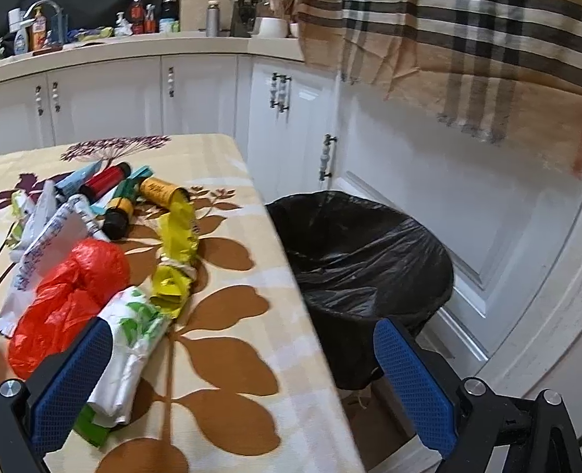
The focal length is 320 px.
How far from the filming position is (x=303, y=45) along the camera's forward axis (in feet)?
1.926

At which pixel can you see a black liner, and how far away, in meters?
(362, 259), 0.498 meters

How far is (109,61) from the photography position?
2.887 ft

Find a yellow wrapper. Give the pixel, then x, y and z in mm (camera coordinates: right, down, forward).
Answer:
(175, 253), at (-76, 11, 203)

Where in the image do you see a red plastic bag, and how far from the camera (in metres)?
(70,295), 0.135 metres

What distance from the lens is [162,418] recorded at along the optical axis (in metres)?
0.127

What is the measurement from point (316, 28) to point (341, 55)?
3.46 inches

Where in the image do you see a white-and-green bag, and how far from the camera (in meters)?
[128, 353], 0.133 meters

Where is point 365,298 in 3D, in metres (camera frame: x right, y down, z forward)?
(0.111, 0.090, 0.460)

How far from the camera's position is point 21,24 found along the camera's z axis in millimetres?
784

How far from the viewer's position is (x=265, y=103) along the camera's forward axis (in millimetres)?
1075

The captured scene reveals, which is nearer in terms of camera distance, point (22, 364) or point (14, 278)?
point (22, 364)

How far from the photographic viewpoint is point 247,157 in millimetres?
1343

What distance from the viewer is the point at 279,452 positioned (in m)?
0.123

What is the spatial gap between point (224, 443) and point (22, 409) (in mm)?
95

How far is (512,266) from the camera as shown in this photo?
1.256ft

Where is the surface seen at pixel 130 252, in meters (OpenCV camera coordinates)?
(-0.122, 0.013, 0.225)

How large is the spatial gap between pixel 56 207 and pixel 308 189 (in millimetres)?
730

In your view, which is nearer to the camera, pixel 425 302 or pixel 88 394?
pixel 88 394

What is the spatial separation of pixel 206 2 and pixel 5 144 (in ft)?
3.961

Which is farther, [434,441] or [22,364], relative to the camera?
[22,364]
